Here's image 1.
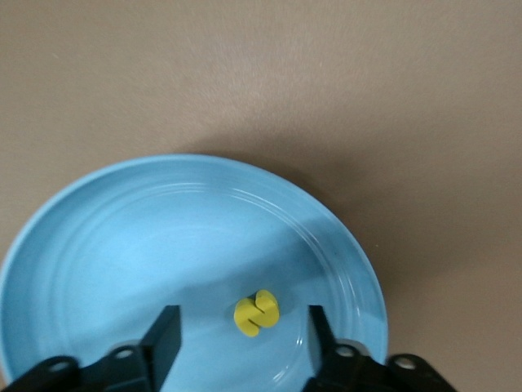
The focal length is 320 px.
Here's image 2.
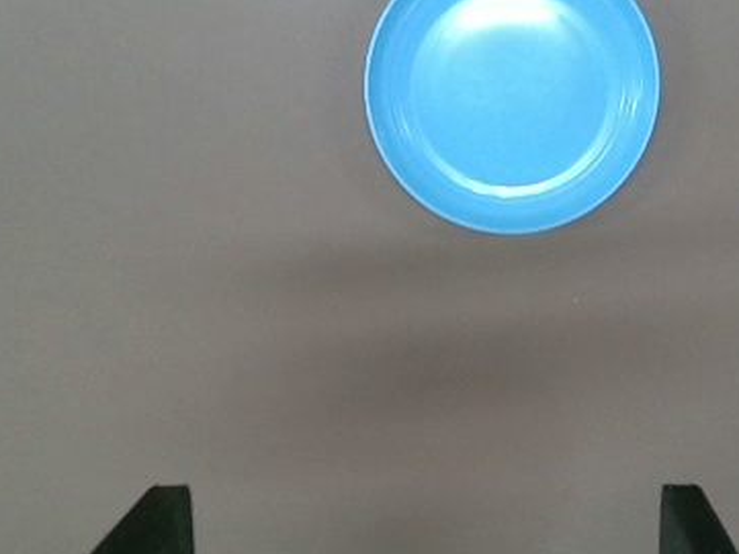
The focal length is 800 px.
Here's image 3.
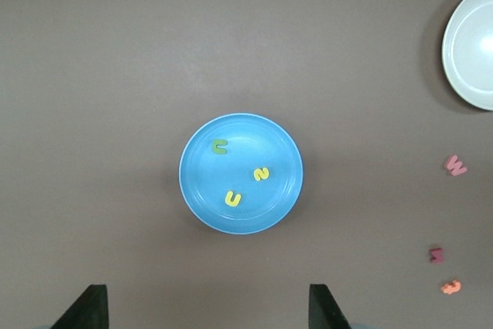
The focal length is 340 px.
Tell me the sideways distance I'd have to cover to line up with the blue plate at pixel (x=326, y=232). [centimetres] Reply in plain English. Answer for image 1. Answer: Maybe 4.0 centimeters to the right.
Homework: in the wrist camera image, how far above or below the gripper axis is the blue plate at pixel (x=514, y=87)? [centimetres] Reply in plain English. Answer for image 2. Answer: Looks like 10.8 centimeters up.
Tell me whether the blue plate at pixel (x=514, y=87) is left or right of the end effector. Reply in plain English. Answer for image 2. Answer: I'm going with right.
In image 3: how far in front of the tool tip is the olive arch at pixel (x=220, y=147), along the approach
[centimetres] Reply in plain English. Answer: Close to 39.7 centimeters.
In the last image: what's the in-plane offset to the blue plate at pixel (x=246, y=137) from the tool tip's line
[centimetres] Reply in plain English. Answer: Move 3.4 centimeters to the right and 6.9 centimeters up to align with the blue plate at pixel (x=246, y=137).
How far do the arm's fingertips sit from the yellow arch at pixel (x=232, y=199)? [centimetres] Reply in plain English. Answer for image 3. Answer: Estimated at 40.4 centimeters.
